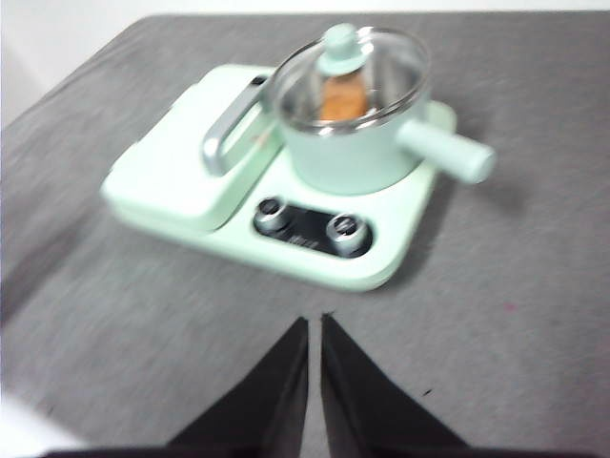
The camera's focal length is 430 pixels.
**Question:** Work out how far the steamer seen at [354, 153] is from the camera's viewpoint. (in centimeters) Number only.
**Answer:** 39.7

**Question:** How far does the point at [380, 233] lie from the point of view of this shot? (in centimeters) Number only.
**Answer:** 40.6

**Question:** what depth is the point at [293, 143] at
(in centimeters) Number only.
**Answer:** 42.3

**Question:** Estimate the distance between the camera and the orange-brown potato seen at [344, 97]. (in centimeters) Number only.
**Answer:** 41.5

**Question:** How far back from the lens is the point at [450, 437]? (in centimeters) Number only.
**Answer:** 6.9

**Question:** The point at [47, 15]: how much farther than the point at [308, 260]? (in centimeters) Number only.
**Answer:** 80.1

